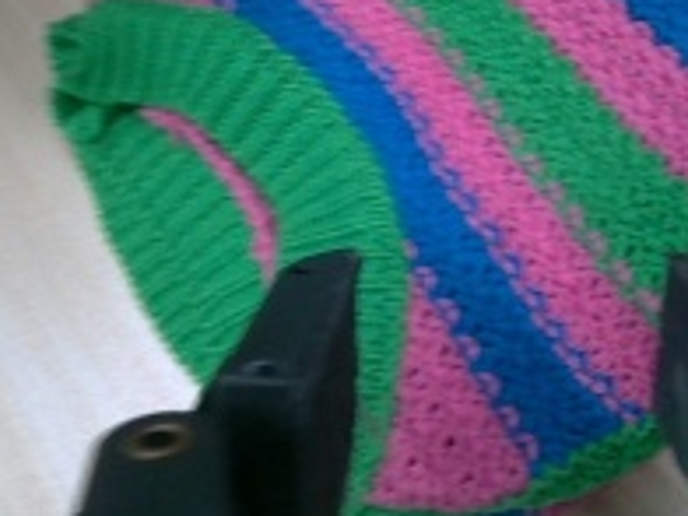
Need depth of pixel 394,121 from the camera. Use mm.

Its depth is about 142 mm.

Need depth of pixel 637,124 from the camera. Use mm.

Its depth is about 119 mm.

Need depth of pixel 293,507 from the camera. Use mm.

Its depth is about 74 mm.

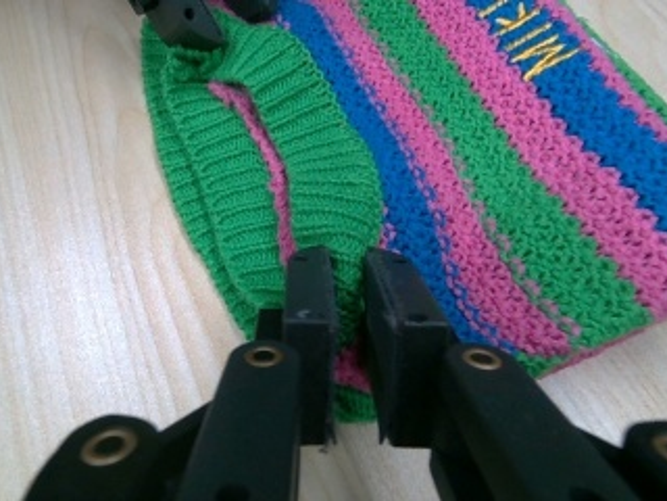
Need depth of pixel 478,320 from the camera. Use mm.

Its depth is about 94 mm.

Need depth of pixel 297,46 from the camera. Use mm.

Its depth is about 129 mm.

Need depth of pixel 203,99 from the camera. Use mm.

Its depth is about 128 mm.

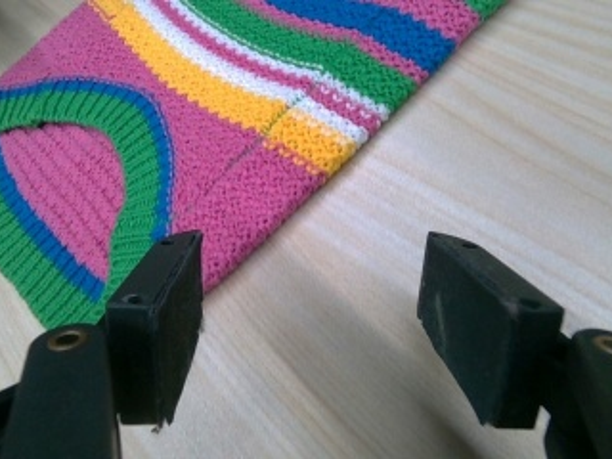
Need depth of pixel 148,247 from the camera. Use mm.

Its depth is about 127 mm.

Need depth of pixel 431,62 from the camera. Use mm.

Its depth is about 147 mm.

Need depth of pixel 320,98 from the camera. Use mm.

Its depth is about 148 mm.

